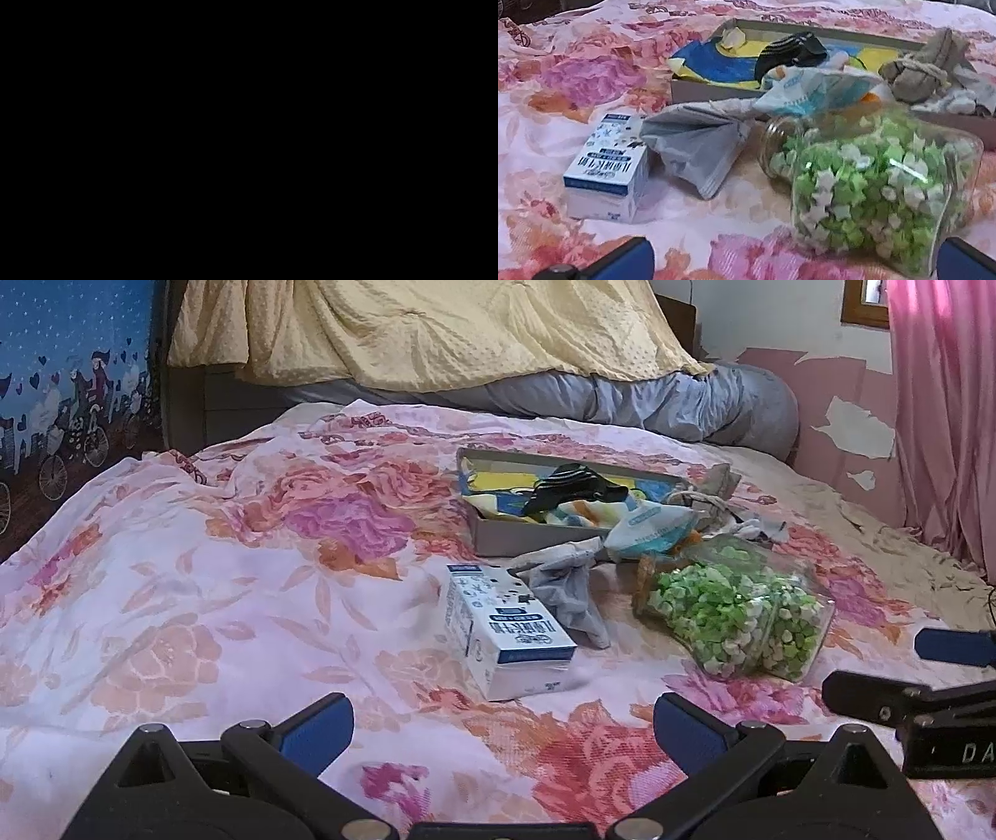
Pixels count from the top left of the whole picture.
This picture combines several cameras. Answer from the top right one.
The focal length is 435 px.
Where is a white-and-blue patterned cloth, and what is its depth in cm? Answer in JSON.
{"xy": [818, 88], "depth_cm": 34.6}
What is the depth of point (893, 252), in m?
0.273
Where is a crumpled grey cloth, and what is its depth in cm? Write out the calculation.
Position in the image: (699, 149)
Edge pixels: (662, 109), (739, 154)
Size in pixels = √((739 − 662)² + (154 − 109)²) = 89 px
True size ≈ 7.5 cm
Distance = focal length × true size ÷ size in pixels = 435 × 7.5 ÷ 89 = 36.7 cm
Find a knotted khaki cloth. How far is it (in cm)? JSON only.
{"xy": [924, 68], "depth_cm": 40.4}
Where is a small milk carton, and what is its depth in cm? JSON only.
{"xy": [609, 172], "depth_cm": 29.9}
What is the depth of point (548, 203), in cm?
30.4
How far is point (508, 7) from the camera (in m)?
1.007
